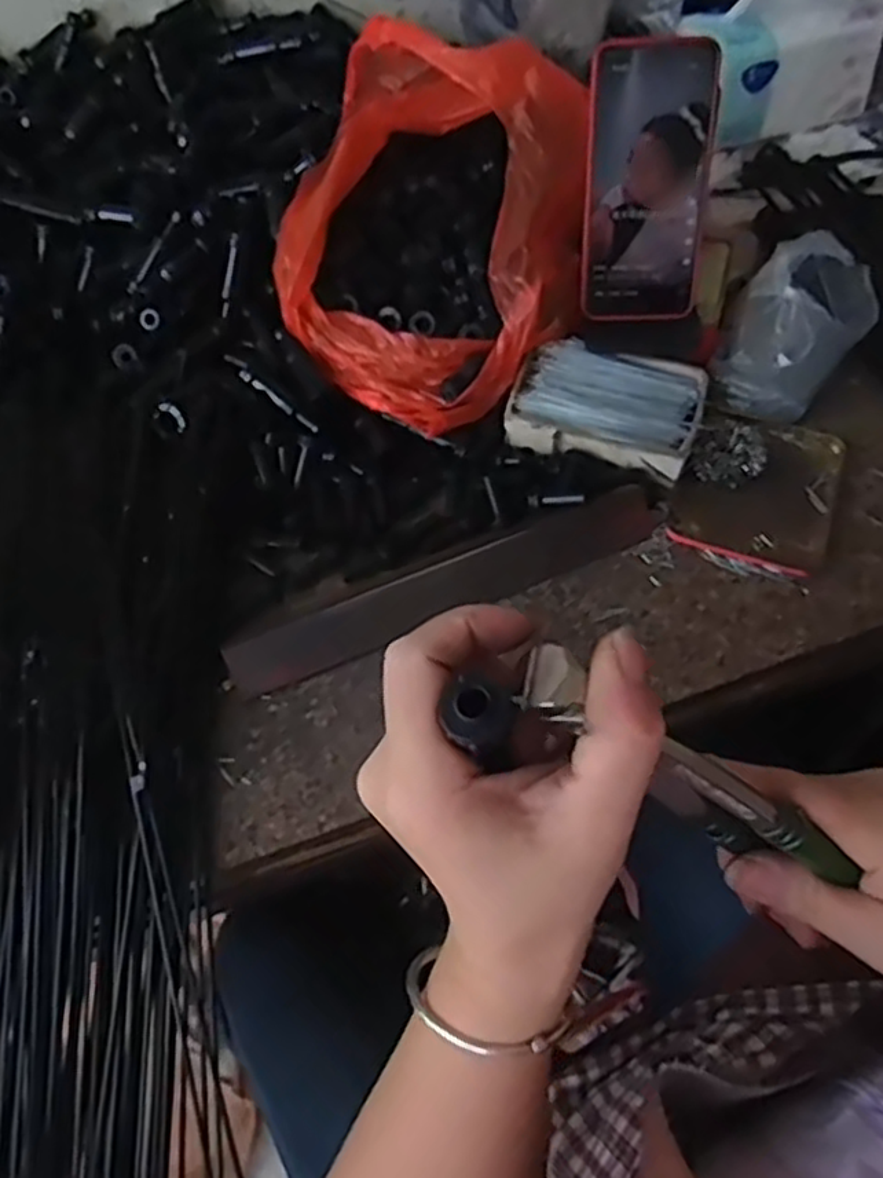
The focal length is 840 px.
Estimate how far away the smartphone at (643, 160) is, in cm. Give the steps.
Edges: (657, 37), (642, 321)
Real span across the line of sight ≈ 18.3 cm
Span in pixels = sqrt((657 - 642)^2 + (321 - 37)^2) = 284 px
Distance from the camera = focal length * real span / span in pixels = 840 * 18.3 / 284 = 54.1 cm
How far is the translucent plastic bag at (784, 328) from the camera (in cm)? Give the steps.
Edges: (851, 254), (727, 409)
Real span across the line of sight ≈ 14.1 cm
Span in pixels = sqrt((851 - 727)^2 + (409 - 254)^2) = 198 px
Distance from the camera = focal length * real span / span in pixels = 840 * 14.1 / 198 = 59.8 cm
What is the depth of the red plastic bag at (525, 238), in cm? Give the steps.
Edges: (425, 31), (427, 437)
Real span across the line of sight ≈ 27.6 cm
Span in pixels = sqrt((427 - 425)^2 + (437 - 31)^2) = 406 px
Distance from the camera = focal length * real span / span in pixels = 840 * 27.6 / 406 = 57.1 cm
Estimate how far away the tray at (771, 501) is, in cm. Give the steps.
Edges: (671, 493), (830, 534)
Real span across the line of sight ≈ 11.1 cm
Span in pixels = sqrt((830 - 671)^2 + (534 - 493)^2) = 164 px
Distance from the camera = focal length * real span / span in pixels = 840 * 11.1 / 164 = 56.9 cm
